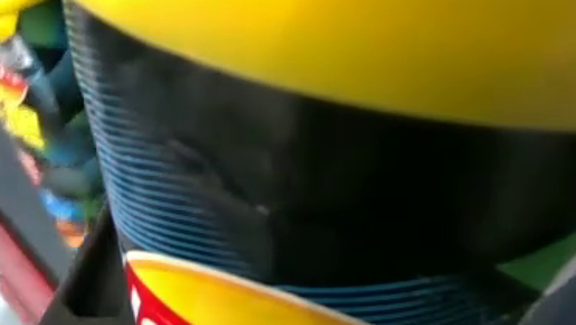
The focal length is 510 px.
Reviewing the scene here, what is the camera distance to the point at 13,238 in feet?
1.202

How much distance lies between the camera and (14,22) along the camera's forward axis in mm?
214

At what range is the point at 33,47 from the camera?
224mm

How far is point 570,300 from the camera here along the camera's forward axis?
34.9 centimetres

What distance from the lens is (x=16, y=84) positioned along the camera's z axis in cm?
23.5

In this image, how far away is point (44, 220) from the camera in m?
0.375
